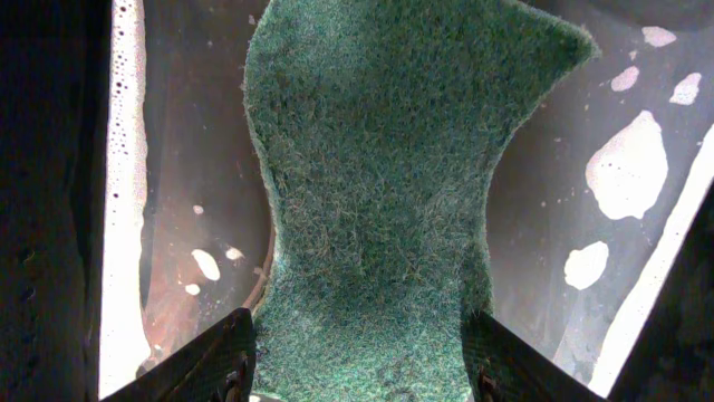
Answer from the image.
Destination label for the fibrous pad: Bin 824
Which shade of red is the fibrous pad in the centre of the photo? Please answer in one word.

Green

What's the depth to the spot at (324, 169), in inches?

Approx. 3.4 inches

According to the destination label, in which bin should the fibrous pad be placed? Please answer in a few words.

Bin 824

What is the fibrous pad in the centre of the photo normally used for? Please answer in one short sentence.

It is normally used for scrubbing dirty surfaces clean.

How far does the green sponge at (379, 189) sit from the spot at (384, 297), in inches?

Approx. 1.1 inches

what depth is the spot at (507, 150) at
Measure in inches.

Approx. 4.1 inches

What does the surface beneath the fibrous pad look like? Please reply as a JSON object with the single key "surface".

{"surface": "dark and glossy, with scattered white patches"}

